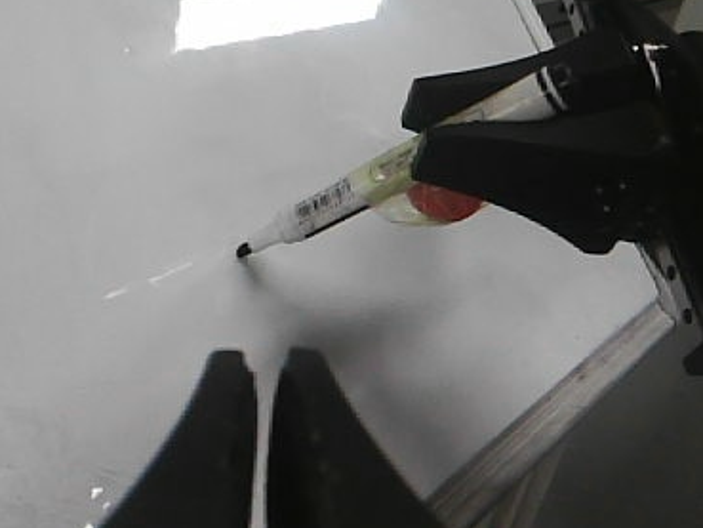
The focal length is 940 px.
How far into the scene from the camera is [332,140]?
0.41 meters

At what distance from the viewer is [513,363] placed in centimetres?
45.9

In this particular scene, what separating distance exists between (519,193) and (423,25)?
0.22 meters

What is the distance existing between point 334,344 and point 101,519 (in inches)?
4.88

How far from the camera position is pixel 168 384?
1.014 ft

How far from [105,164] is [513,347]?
0.23m

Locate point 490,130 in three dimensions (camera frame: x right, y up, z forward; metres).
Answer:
(0.044, 0.043, 0.302)

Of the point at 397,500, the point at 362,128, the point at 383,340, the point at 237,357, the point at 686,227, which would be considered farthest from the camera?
the point at 362,128

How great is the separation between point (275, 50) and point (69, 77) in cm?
11.5

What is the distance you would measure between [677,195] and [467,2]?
0.28 m

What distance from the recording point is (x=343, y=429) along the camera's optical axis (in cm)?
9.4

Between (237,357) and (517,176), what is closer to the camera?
(237,357)

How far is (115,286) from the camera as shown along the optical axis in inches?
11.98

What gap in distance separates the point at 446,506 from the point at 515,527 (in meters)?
0.36

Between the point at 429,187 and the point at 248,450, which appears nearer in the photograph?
the point at 248,450

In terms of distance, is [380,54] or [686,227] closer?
[686,227]

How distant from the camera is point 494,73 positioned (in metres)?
0.32

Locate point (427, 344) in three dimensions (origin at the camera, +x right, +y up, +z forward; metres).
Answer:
(0.032, -0.034, 0.418)

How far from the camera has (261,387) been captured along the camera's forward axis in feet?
0.34

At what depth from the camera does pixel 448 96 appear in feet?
1.06

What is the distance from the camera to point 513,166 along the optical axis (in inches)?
12.00

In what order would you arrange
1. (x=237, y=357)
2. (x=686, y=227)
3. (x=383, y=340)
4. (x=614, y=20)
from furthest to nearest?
(x=383, y=340) → (x=614, y=20) → (x=686, y=227) → (x=237, y=357)

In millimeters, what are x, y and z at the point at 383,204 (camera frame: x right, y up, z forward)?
(11, 21, 334)
